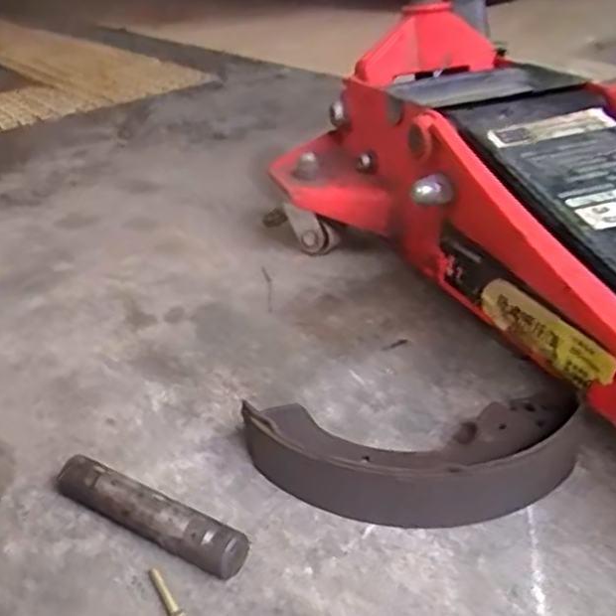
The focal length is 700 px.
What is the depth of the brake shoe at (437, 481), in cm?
41.3
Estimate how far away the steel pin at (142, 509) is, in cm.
40.2
